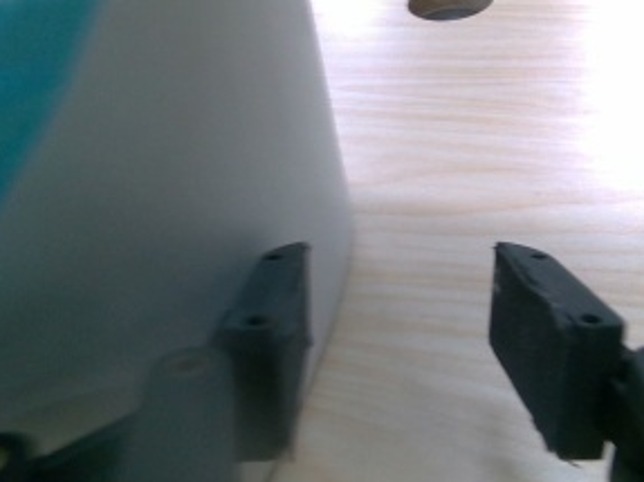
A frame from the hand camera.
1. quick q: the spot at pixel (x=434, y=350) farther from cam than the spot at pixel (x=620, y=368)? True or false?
true
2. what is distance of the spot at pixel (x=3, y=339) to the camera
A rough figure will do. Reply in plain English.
I'd estimate 7 cm.
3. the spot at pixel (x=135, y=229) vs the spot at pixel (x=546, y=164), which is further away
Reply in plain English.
Farther: the spot at pixel (x=546, y=164)
